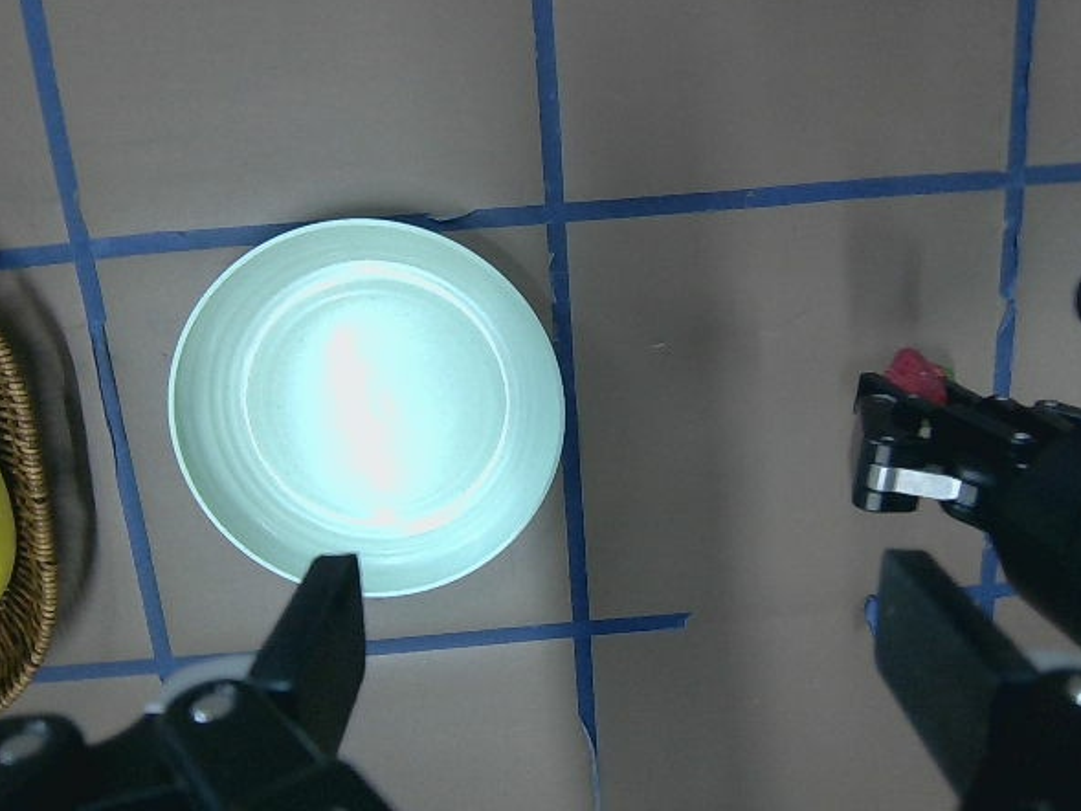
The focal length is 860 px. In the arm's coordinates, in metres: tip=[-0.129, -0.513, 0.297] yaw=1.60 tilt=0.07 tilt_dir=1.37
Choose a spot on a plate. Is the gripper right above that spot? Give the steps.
Plate: at (367, 408)
Going straight down, the gripper lands at: (554, 317)
Gap right in the picture: about -0.099 m
Gap up in the picture: about -0.044 m
Picture right, in the arm's axes = (cos(yaw), sin(yaw)) = (cos(1.60), sin(1.60)) = (-0.029, 1.000)
Picture up, in the arm's axes = (-sin(yaw), cos(yaw)) = (-1.000, -0.029)
Move = gap right * picture right + gap up * picture up = -0.099 * (-0.029, 1.000) + (-0.044) * (-1.000, -0.029) = (0.047, -0.098) m
Target = tip + move = (-0.129, -0.513) + (0.047, -0.098) = (-0.082, -0.611) m
Length of the move = sqrt(0.047^2 + (-0.098)^2) = 0.109 m
Lined up (within 0.02 m)? 0.109 >= 0.02, so no
